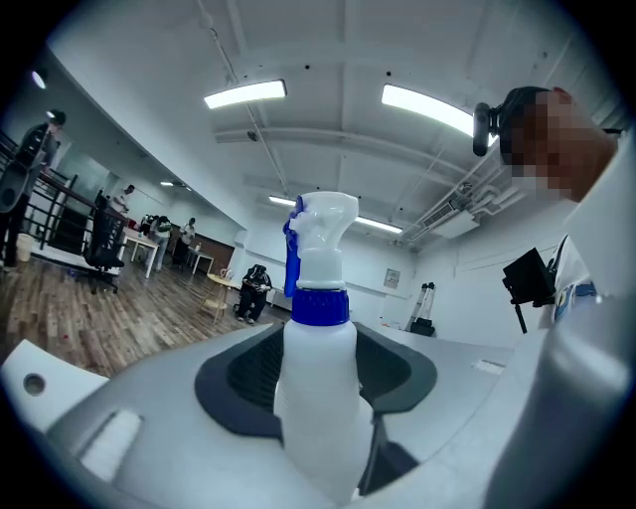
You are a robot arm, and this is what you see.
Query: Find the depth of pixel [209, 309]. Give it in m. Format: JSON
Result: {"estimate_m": 2.34}
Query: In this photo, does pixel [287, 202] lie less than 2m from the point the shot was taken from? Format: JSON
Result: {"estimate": false}
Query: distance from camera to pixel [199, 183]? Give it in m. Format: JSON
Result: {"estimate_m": 2.64}
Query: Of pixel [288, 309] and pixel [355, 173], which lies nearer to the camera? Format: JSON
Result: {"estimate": "pixel [355, 173]"}
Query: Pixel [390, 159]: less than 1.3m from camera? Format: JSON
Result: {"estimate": false}
